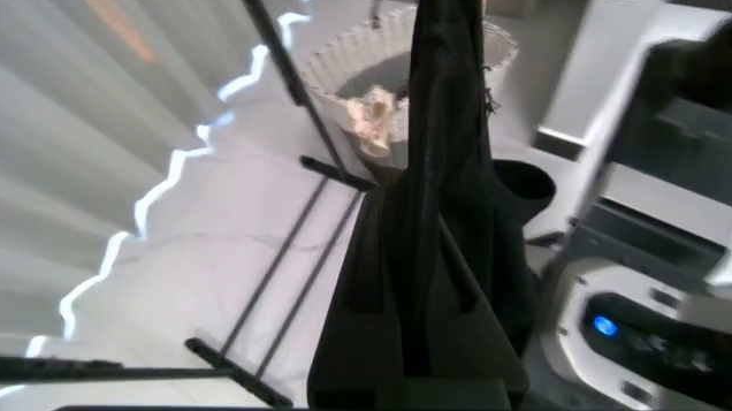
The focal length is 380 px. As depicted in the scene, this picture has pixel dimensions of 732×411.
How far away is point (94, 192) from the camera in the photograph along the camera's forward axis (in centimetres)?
120.3

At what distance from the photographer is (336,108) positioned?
936 mm

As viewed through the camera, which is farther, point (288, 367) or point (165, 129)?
point (165, 129)

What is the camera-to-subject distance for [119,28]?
3.505 ft

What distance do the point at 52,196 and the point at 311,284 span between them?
813 millimetres

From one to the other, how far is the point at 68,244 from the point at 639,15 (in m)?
1.658

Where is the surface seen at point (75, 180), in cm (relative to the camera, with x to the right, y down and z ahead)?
(-89.8, -7.9, 113.4)

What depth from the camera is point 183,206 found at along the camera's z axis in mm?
1393

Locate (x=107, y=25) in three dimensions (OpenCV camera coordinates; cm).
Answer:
(-73.2, -50.9, 103.9)

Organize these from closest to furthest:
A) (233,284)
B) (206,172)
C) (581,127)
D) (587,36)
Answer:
(587,36), (581,127), (233,284), (206,172)

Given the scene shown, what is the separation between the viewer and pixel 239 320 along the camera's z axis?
118.4 centimetres

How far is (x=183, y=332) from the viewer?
3.928ft

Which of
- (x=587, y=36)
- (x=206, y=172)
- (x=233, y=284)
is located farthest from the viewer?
(x=206, y=172)

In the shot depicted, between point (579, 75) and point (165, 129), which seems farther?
point (165, 129)

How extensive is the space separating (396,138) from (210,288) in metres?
0.803

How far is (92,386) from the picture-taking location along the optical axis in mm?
1164

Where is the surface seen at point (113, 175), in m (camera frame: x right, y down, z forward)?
(-0.851, -0.101, 1.239)

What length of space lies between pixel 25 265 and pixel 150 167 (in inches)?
18.40

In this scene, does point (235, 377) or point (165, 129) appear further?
point (165, 129)

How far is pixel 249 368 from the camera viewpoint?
1.118 meters

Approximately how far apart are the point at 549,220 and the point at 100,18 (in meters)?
1.422

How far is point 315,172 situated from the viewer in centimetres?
136.4

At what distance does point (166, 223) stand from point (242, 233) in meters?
0.313
